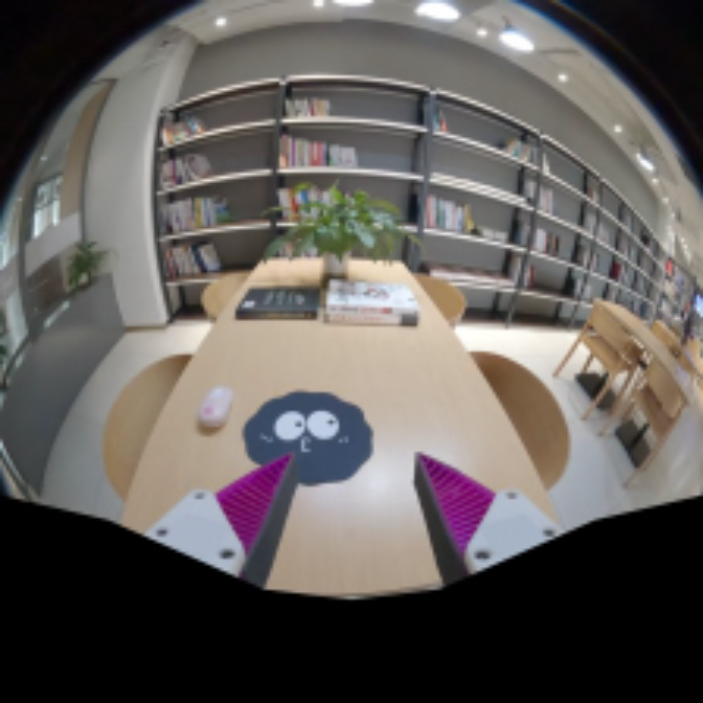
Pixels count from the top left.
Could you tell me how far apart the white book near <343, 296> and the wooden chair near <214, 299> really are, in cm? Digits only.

59.7

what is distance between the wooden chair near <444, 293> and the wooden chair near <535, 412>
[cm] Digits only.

70.7

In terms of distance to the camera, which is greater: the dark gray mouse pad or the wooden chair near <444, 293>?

wooden chair

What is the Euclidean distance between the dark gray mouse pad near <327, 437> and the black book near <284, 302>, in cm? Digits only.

48.8

